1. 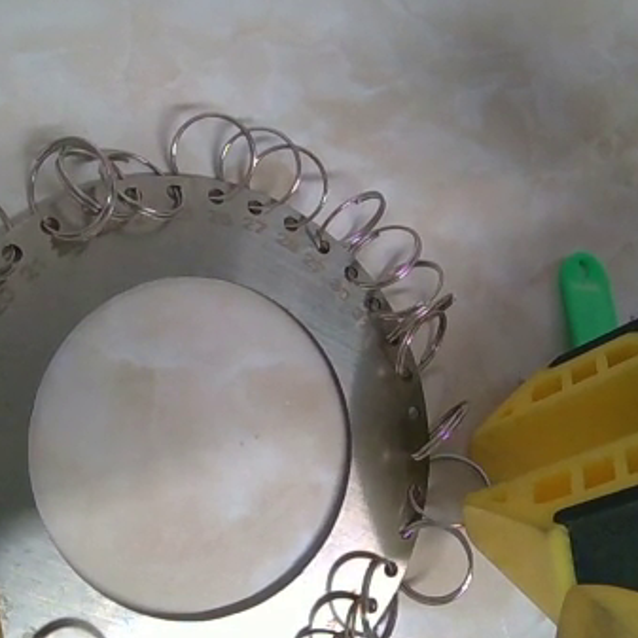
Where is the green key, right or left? right
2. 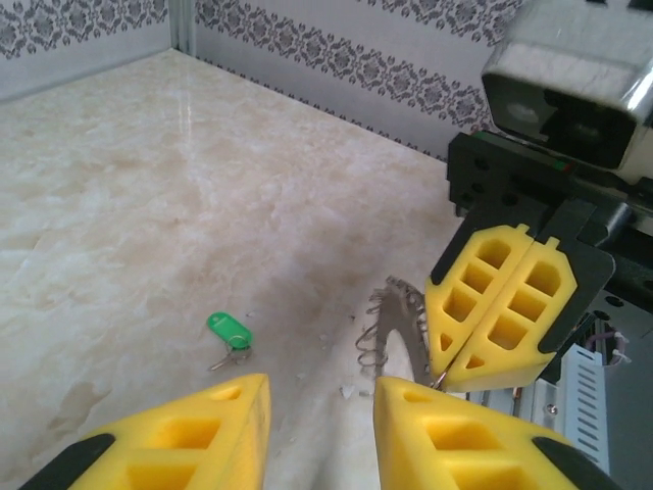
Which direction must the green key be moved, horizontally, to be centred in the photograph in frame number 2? right
